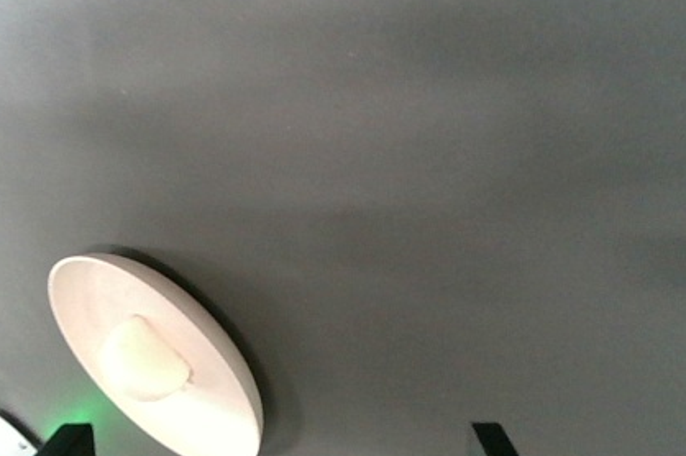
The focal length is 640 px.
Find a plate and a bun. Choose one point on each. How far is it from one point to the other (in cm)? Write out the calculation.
Plate: at (214, 404), depth ≈ 47.3 cm
Bun: at (145, 360), depth ≈ 44.6 cm
Difference across the image ≈ 5.9 cm
Depth difference = 47.3 − 44.6 = 2.7 cm
Straight-line distance = √(difference across the image² + depth difference²) = √(5.9² + 2.7²) = 6.5 cm
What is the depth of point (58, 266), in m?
0.443
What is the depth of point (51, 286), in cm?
46.7
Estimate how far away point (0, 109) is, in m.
0.421
